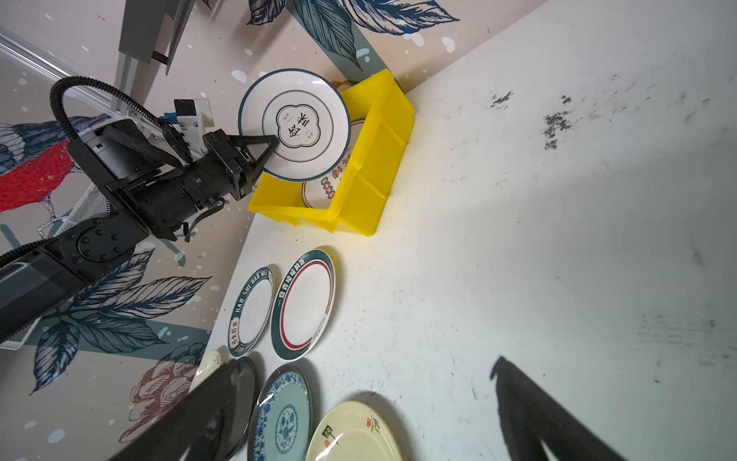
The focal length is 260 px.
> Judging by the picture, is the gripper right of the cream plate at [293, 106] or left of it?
right
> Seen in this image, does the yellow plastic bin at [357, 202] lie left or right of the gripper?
left
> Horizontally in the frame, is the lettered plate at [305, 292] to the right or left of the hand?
left
